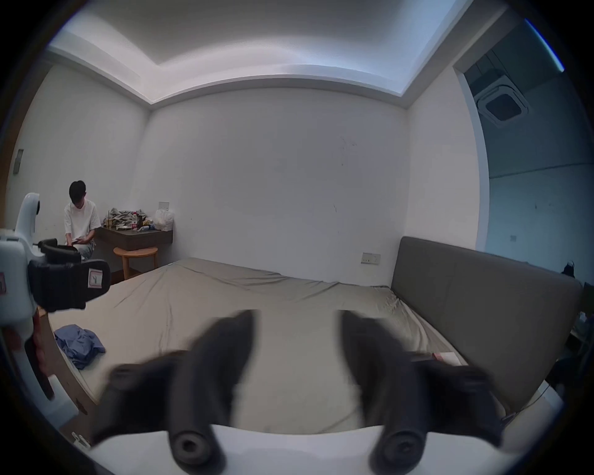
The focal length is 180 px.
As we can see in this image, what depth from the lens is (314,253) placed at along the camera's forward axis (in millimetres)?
1486

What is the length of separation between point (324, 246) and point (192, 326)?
1.143 metres

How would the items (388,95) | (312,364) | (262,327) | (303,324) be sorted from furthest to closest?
(388,95), (303,324), (262,327), (312,364)

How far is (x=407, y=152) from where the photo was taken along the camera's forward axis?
1.326 meters

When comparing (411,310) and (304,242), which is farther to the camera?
(304,242)

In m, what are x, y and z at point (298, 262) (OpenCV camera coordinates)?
(0.008, 0.205, 1.504)

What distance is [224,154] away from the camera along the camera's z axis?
1463 mm

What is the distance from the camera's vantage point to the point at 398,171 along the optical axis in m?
1.356

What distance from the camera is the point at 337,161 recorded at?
54.90 inches

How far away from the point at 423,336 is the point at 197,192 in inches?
82.50

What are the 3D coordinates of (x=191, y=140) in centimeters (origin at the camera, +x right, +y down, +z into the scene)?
(-112.3, -104.7, 147.3)

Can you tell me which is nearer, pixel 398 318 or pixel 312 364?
pixel 312 364

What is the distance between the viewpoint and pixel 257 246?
4.982 ft

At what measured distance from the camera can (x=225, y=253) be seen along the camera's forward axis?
1.550m

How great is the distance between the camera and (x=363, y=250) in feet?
4.764

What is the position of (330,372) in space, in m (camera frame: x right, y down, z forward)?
(0.120, 0.479, 0.503)

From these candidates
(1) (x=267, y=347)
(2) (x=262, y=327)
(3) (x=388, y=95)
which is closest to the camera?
(1) (x=267, y=347)

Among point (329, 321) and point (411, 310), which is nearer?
point (329, 321)

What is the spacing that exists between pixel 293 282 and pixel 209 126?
175.8 centimetres

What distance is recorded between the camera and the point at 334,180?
1413 millimetres

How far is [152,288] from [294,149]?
1516mm

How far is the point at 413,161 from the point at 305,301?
4.961 ft

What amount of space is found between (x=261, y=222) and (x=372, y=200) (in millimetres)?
976
